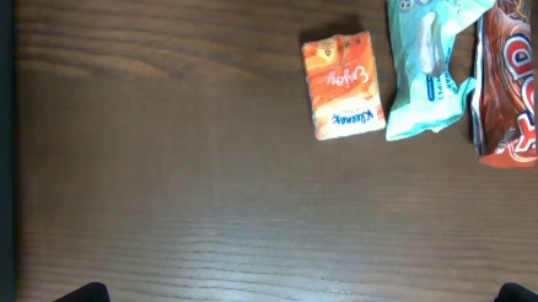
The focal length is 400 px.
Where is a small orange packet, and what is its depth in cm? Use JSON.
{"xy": [339, 55], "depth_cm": 29.5}
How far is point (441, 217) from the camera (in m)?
0.332
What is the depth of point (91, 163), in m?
0.317
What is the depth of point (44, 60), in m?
0.313
